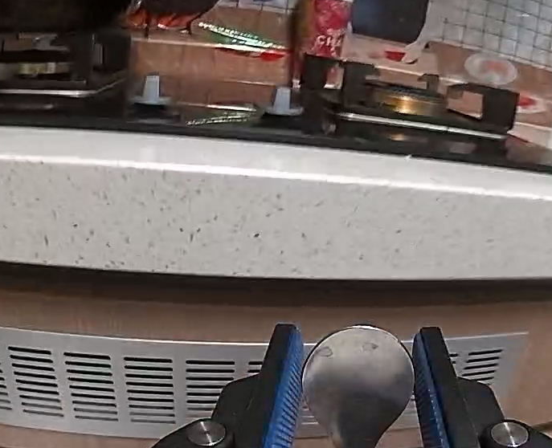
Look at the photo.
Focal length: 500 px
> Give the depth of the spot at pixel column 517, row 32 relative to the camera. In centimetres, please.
Roughly 80.4 cm.
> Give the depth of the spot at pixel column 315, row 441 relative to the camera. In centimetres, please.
Roughly 32.1 cm.
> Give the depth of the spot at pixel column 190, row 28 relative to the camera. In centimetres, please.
Roughly 74.0 cm.
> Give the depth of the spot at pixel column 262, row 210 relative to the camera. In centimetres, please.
Roughly 23.2 cm.
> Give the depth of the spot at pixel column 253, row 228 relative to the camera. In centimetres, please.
Roughly 23.5 cm.
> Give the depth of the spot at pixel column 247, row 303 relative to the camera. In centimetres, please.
Roughly 27.6 cm.
